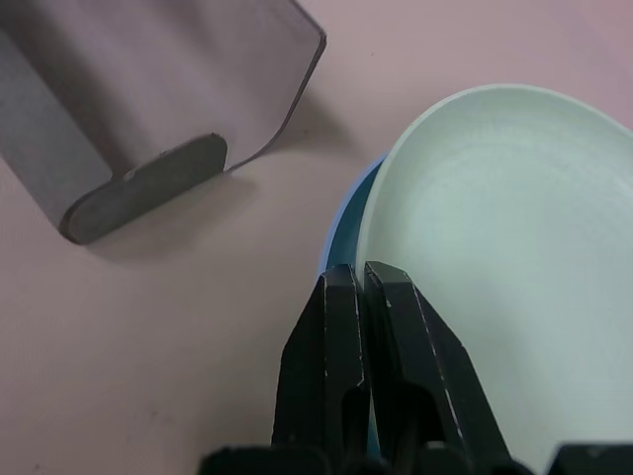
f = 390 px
Give the 3D distance separating the surface at x=254, y=264 and the surface at x=410, y=294.
a. 37mm
b. 75mm
c. 153mm
=> b
Work out whether the surface at x=16, y=389 or the surface at x=254, y=264 is the more distant one.
a. the surface at x=16, y=389
b. the surface at x=254, y=264
=> b
What depth does the camera see the surface at x=154, y=62 at?
a. 160mm
b. 394mm
c. 251mm
d. 619mm
=> a
